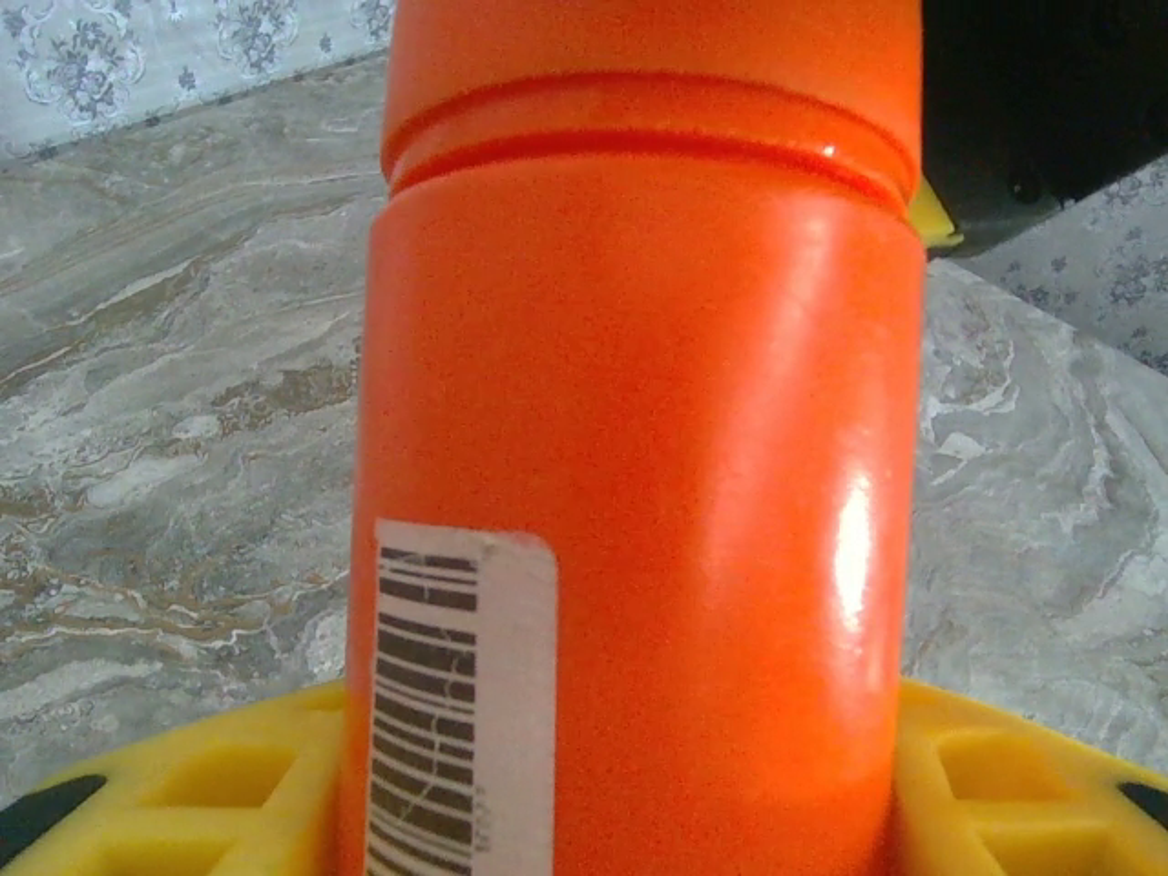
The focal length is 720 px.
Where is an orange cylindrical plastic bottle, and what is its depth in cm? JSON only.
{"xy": [646, 260], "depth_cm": 5.3}
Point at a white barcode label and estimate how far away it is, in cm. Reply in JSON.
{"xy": [464, 674], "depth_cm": 5.5}
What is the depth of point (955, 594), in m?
0.347
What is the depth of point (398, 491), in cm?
5.9
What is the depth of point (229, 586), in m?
0.254
